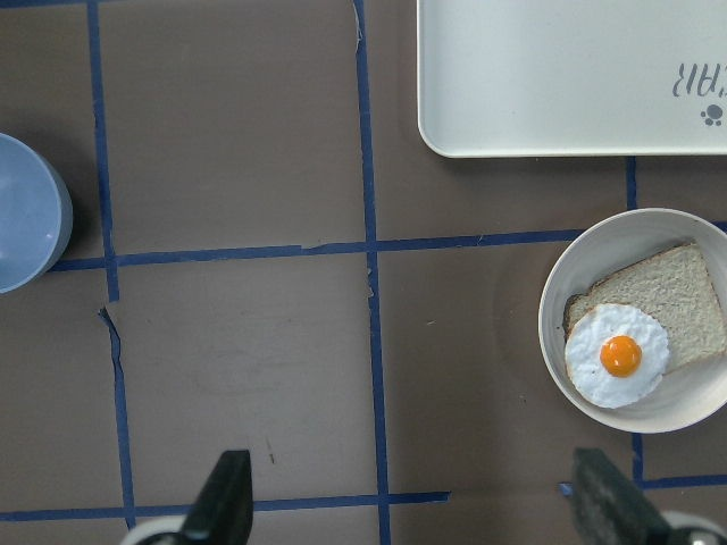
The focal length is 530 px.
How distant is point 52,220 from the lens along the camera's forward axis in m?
0.48

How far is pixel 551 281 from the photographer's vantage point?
46.0cm

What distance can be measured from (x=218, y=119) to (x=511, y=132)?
10.54 inches

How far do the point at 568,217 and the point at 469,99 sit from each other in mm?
141

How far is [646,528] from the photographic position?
0.11m

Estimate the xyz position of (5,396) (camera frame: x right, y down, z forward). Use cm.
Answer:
(-34.1, 11.5, 49.4)

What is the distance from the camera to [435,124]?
479mm

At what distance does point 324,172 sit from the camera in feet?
1.59

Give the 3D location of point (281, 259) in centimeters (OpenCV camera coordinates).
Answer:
(-7.9, -1.4, 48.8)

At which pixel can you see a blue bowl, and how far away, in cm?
[23,216], 47.9 cm

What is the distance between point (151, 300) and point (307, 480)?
224 mm

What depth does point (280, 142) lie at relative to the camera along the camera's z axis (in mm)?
483

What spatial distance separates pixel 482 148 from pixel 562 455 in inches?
11.71

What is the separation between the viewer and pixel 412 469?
0.50m

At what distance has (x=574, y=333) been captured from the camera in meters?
0.47
